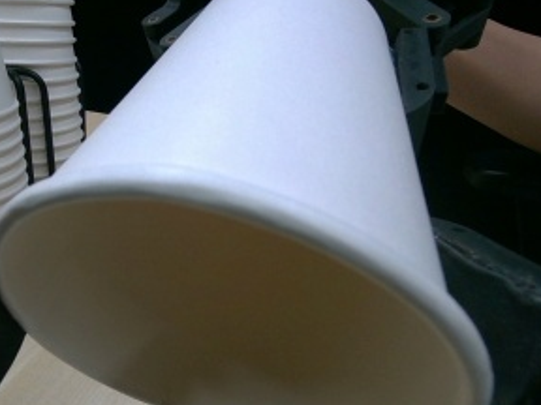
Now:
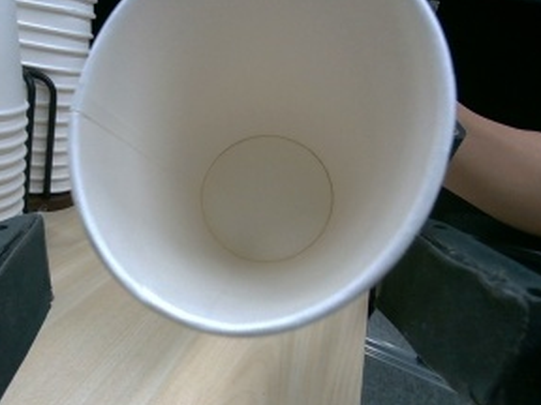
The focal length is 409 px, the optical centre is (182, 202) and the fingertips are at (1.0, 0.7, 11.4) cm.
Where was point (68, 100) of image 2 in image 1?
[60, 92]
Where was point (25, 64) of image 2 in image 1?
[9, 63]
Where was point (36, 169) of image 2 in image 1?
[39, 167]
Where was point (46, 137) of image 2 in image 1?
[43, 134]
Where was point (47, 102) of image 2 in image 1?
[39, 98]
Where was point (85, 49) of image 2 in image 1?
[69, 38]
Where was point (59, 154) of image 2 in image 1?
[60, 148]
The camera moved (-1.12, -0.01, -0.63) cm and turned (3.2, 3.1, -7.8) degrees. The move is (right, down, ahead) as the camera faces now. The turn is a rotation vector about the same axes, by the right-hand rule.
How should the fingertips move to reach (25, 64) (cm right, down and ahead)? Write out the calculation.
Same point in image 1: (9, 63)
Lens distortion: small
With the camera's turn undone = (9, 63) rotated by (-3.2, -3.1, 7.8) degrees = (5, 61)
Disparity in x = 5 - 25 = -20 px
Pixels from centre = 5 - 182 = -177 px
Depth = (focal length · move right - pixels from centre · move ahead) / disparity = (409 · (-1.12) - (-177) · (-0.63)) / (-20) = (-458.08 - 111.51) / (-20) = -569.59 / (-20) = 28.5 cm
Right of the camera = (x - centre x) · depth / focal length = (25 - 182) · 28.5 / 409 = -10.9 cm
Down from the camera = (y - centre y) · depth / focal length = (64 - 202) · 28.5 / 409 = -9.6 cm
Offset = (right, down, depth) - fingertips = (-10.9, -9.6, 28.5) - (1.0, 0.7, 11.4) = (-11.9, -10.3, 17.1) cm
Would closing now pinch that exact spot? no
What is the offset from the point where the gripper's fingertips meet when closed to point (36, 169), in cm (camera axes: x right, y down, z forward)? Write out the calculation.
Same point in image 1: (39, 167)
Lens distortion: small
With the camera's turn undone = (39, 167) rotated by (-3.2, -3.1, 7.8) degrees = (19, 169)
Disparity in x = 19 - 36 = -17 px
Pixels from centre = 19 - 182 = -163 px
Depth = (focal length · move right - pixels from centre · move ahead) / disparity = (409 · (-1.12) - (-163) · (-0.63)) / (-17) = (-458.08 - 102.69) / (-17) = -560.77 / (-17) = 33.0 cm
Right of the camera = (x - centre x) · depth / focal length = (36 - 182) · 33.0 / 409 = -11.8 cm
Down from the camera = (y - centre y) · depth / focal length = (169 - 202) · 33.0 / 409 = -2.7 cm
Offset = (right, down, depth) - fingertips = (-11.8, -2.7, 33.0) - (1.0, 0.7, 11.4) = (-12.8, -3.4, 21.6) cm
Would closing now pinch that exact spot? no
